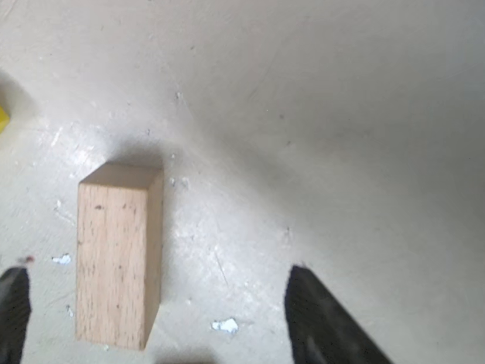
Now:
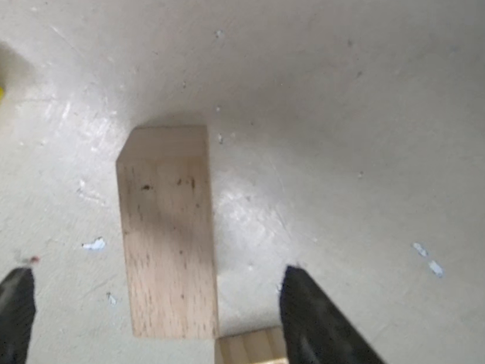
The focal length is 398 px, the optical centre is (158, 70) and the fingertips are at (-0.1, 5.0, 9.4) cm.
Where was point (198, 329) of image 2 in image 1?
[128, 339]
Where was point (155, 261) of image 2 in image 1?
[99, 271]
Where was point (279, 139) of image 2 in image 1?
[221, 189]
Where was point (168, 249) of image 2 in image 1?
[110, 263]
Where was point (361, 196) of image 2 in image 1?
[287, 250]
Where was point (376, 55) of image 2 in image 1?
[303, 129]
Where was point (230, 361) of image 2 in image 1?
out of view
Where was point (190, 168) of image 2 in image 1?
[134, 196]
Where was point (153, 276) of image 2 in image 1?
[96, 285]
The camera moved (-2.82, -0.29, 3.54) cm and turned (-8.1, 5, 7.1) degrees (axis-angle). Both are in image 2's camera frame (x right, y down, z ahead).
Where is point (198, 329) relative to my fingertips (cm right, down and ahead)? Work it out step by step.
Match in image 1: (128, 339)
Lens distortion: small
Corrected for the turn = (128, 339) rotated by (8.1, -5, -7.1) degrees = (124, 269)
Parallax in x = 124 − 198 = -74 px
Pixels from centre = 124 − 158 = -34 px
Depth = (focal length × move right − pixels from centre × move ahead) ÷ parallax = (398 × (-2.82) − (-34) × 3.54) ÷ (-74) = (-1122.36 − (-120.36)) ÷ (-74) = -1002 ÷ (-74) = 13.5 cm
Right of the camera ≈ 1.4 cm
Down from the camera ≈ 8.3 cm
Offset = (right, down, depth) − fingertips = (1.4, 8.3, 13.5) − (-0.1, 5.0, 9.4) = (1.5, 3.3, 4.1) cm
If I closed now, would that point be between the fingertips? no
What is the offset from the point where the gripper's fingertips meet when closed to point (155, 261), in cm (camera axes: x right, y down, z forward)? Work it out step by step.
Match in image 1: (99, 271)
Lens distortion: small
Corrected for the turn = (99, 271) rotated by (8.1, -5, -7.1) degrees = (89, 214)
Parallax in x = 89 − 155 = -66 px
Pixels from centre = 89 − 158 = -69 px
Depth = (focal length × move right − pixels from centre × move ahead) ÷ parallax = (398 × (-2.82) − (-69) × 3.54) ÷ (-66) = (-1122.36 − (-244.26)) ÷ (-66) = -878.1 ÷ (-66) = 13.3 cm
Right of the camera ≈ -0.1 cm
Down from the camera ≈ 6.0 cm
Offset = (right, down, depth) − fingertips = (-0.1, 6.0, 13.3) − (-0.1, 5.0, 9.4) = (0.0, 1.0, 3.9) cm
If I closed now, would that point be between the fingertips? no
